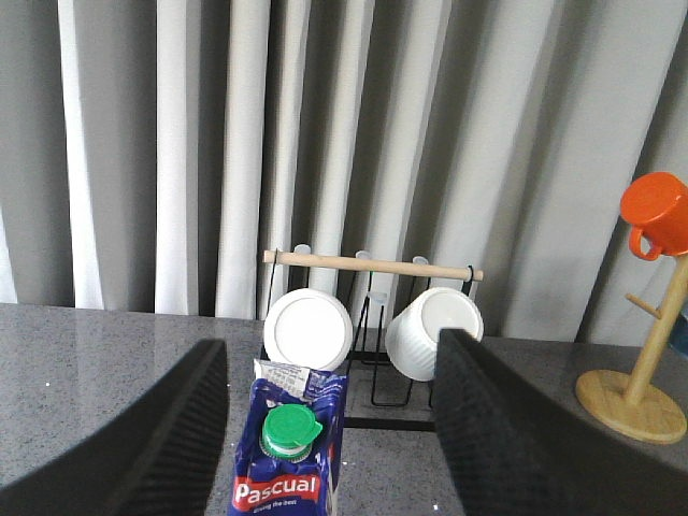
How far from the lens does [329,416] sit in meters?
0.33

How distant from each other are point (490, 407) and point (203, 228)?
69.2 cm

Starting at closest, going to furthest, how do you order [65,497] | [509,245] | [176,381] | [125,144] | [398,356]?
[65,497] < [176,381] < [398,356] < [125,144] < [509,245]

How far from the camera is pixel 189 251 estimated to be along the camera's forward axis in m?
0.73

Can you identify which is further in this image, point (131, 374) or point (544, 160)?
point (544, 160)

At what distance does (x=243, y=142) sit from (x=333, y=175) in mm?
124

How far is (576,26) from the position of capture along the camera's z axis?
2.198ft

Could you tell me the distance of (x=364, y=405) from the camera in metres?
0.63

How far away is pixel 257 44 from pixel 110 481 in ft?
2.02

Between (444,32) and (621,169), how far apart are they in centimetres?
30.7

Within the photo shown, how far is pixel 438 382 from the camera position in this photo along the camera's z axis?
0.380ft

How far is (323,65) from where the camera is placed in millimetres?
664

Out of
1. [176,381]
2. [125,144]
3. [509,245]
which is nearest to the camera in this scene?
[176,381]

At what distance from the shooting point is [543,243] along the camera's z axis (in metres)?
0.78

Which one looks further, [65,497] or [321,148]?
[321,148]

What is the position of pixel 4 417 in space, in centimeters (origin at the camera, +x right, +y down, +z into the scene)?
(-34.9, 18.9, 54.5)

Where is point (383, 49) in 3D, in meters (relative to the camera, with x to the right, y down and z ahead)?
(0.048, -0.231, 0.663)

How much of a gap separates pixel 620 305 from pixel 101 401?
74.1 centimetres

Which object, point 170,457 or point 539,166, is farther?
point 539,166

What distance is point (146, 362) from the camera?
656 millimetres

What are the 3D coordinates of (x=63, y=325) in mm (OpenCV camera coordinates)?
(-371, 120, 703)

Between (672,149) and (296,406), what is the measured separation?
0.65 m

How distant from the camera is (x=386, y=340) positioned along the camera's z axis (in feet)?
2.03
